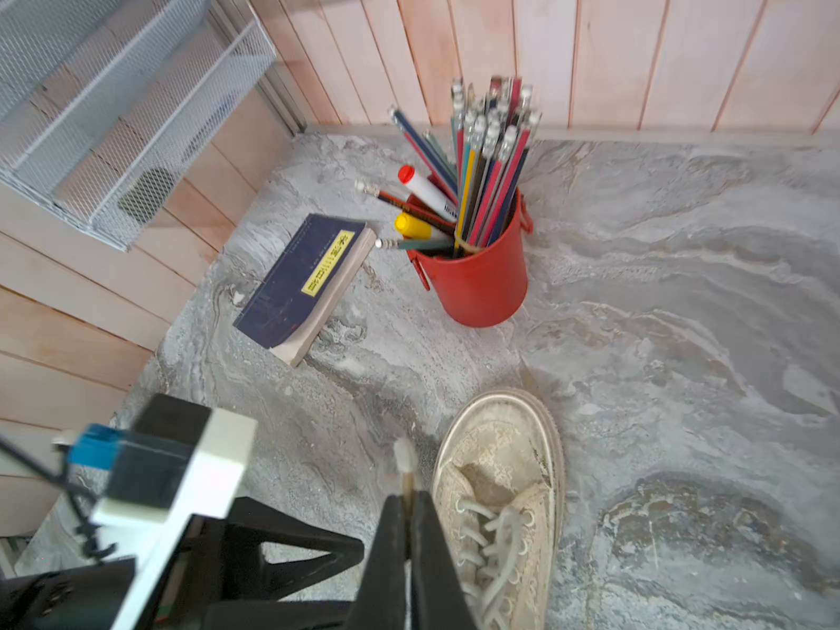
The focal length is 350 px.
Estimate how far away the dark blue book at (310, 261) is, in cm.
43.9
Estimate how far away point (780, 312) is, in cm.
27.9
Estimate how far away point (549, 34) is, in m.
0.387
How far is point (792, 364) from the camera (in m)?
0.262
